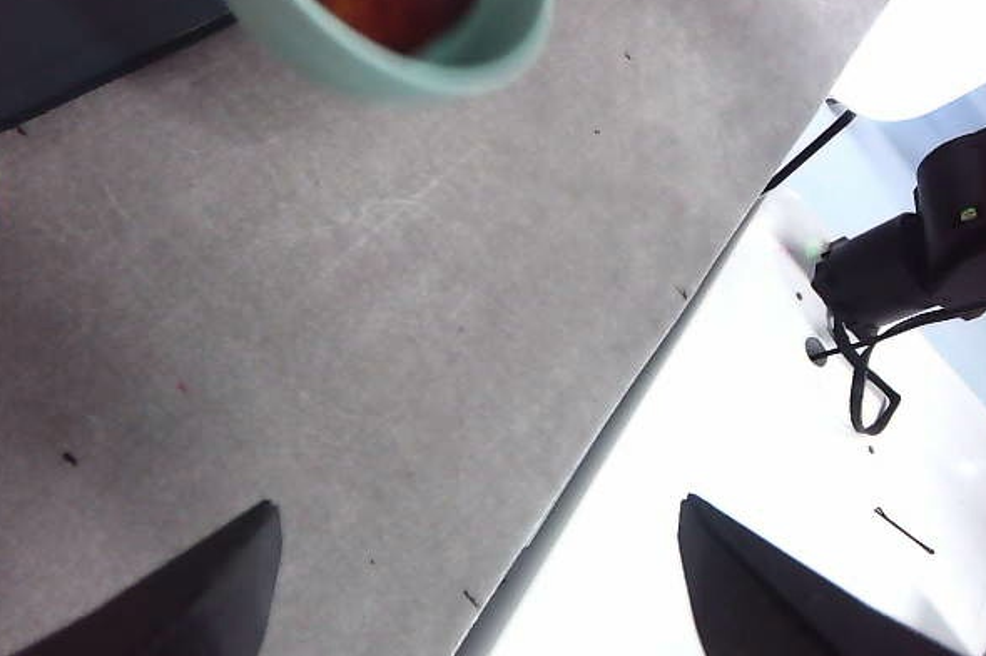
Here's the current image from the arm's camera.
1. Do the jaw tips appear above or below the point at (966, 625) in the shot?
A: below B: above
B
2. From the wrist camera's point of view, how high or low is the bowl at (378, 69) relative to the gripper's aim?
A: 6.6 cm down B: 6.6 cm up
B
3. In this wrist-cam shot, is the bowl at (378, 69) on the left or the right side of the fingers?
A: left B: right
A
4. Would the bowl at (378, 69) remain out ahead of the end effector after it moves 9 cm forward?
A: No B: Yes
B
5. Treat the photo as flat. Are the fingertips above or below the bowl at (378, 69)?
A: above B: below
B
